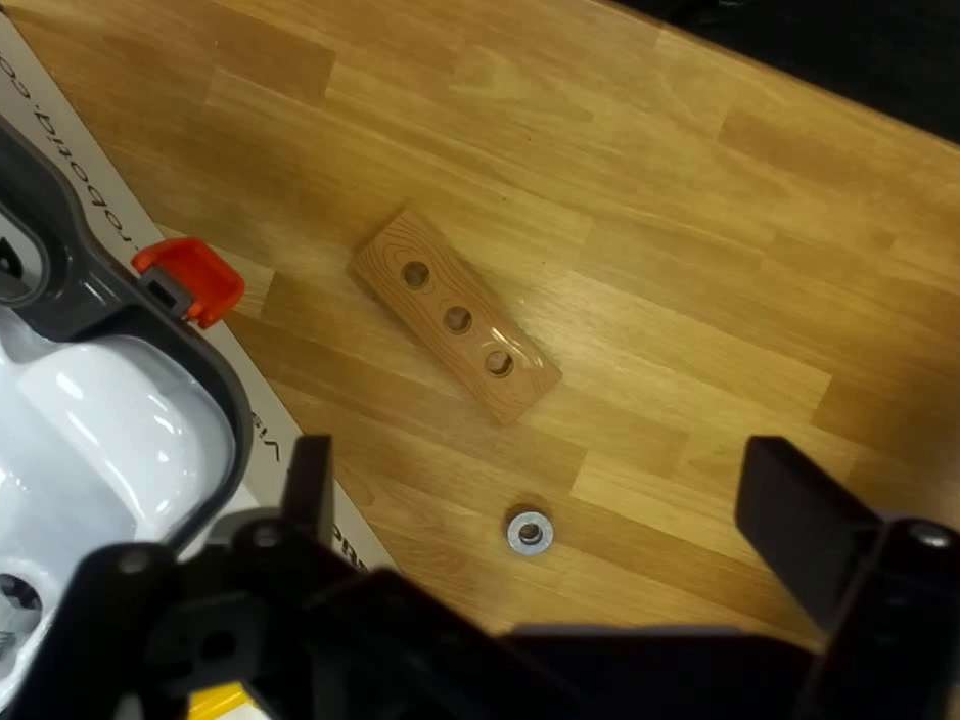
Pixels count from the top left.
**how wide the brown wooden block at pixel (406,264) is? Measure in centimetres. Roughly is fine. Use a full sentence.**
To grasp the brown wooden block at pixel (406,264), the gripper must open about 4 cm.

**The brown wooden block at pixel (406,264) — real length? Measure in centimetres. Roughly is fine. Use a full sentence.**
The longest visible dimension of the brown wooden block at pixel (406,264) is 11 cm.

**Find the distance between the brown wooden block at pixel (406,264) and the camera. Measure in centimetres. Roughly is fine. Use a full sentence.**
Along the camera's viewing axis, the brown wooden block at pixel (406,264) is 37 cm out.

